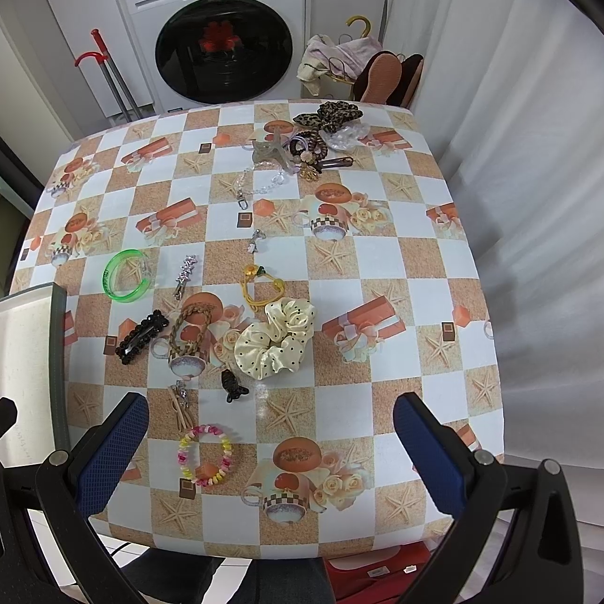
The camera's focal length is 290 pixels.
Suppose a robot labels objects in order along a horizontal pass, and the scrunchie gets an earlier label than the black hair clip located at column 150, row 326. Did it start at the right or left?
Right
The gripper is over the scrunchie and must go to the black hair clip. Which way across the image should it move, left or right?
Left
